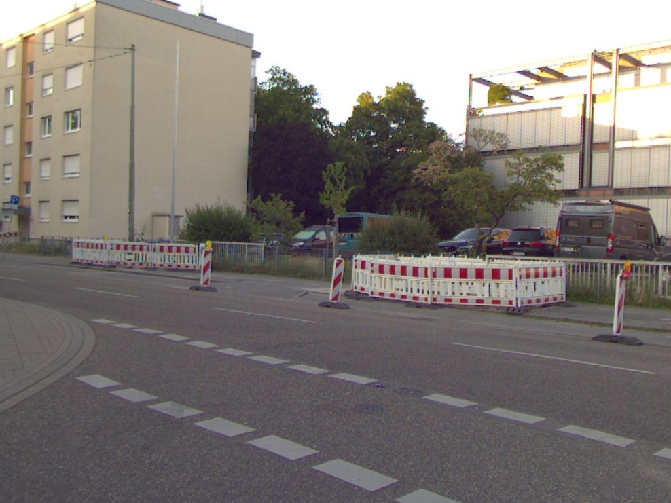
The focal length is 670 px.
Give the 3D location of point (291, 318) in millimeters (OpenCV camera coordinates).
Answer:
(-748, 1085, 11238)

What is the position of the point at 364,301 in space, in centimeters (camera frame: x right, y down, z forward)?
(70, 117, 1632)

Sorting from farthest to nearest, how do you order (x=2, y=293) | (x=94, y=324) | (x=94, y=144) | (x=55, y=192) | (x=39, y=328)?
(x=55, y=192)
(x=94, y=144)
(x=2, y=293)
(x=94, y=324)
(x=39, y=328)

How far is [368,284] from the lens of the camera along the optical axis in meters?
18.4

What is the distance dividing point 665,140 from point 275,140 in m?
29.9

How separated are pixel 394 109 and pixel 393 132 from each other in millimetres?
2992

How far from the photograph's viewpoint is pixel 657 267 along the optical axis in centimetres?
2126

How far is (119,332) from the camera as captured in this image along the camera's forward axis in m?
8.85

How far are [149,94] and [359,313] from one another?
34.6m

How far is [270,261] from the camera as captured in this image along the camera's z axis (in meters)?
26.8

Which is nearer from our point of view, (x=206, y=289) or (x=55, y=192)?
(x=206, y=289)

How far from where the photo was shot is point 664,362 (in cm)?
861

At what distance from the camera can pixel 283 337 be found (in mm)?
8904

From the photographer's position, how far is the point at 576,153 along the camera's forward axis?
57.1m

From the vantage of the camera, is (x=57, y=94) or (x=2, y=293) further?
(x=57, y=94)

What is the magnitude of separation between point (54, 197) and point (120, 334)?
127 feet

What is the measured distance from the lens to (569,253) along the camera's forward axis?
73.4 ft

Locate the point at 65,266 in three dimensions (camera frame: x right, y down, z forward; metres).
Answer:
(-10.10, 0.55, 24.80)

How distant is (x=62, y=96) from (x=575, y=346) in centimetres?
4073

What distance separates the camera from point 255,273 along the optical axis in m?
23.1

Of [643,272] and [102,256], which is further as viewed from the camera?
[102,256]

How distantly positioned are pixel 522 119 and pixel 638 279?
4486 centimetres

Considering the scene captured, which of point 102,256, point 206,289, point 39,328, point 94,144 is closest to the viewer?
point 39,328
